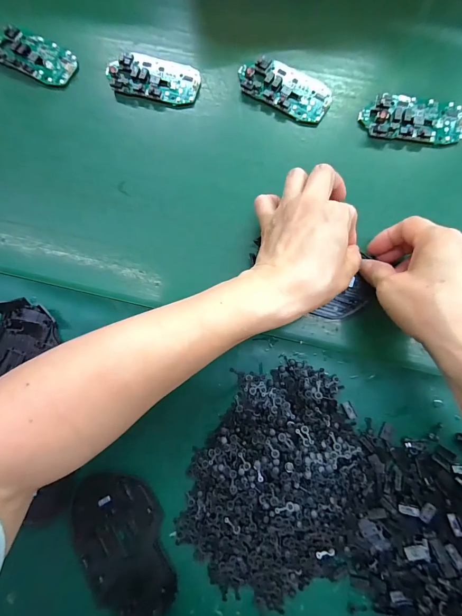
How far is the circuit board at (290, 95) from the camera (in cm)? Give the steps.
Edge pixels: (241, 65), (327, 111)
Physical size ≈ 9.9 cm
Size in pixels = √((327 - 241)² + (111 - 65)²) = 98 px
Focal length ≈ 310 px
Depth = focal length × physical size / size in pixels = 310 × 9.9 / 98 = 31.3 cm
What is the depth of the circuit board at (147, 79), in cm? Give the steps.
Edge pixels: (106, 68), (199, 91)
Physical size ≈ 10.0 cm
Size in pixels = √((199 - 106)² + (91 - 68)²) = 96 px
Depth = focal length × physical size / size in pixels = 310 × 10.0 / 96 = 32.3 cm
